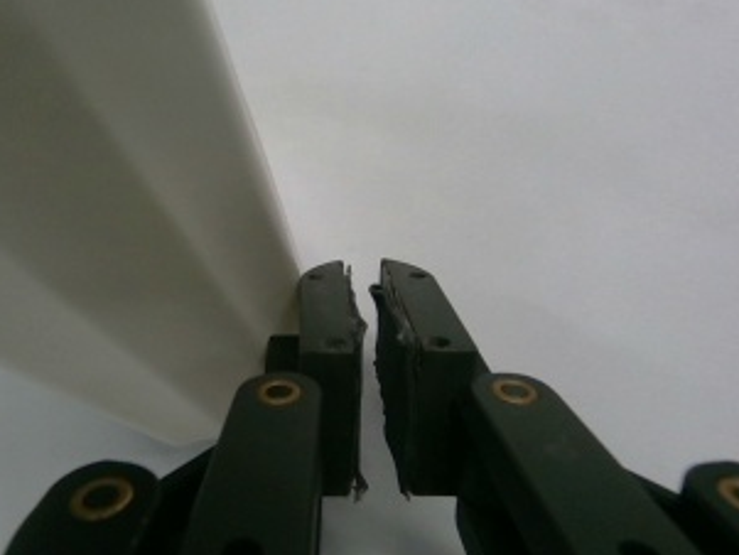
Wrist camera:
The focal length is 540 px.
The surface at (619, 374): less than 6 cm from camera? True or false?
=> false
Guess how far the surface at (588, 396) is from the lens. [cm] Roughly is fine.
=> 12 cm
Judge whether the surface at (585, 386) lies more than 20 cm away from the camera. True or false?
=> false
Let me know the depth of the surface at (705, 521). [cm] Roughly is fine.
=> 6 cm
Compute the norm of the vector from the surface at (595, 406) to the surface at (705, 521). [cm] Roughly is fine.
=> 6 cm
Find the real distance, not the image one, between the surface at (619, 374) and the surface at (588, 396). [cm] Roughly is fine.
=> 1 cm
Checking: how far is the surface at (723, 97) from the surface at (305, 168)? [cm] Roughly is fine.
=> 11 cm
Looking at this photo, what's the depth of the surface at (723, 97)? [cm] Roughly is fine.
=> 15 cm
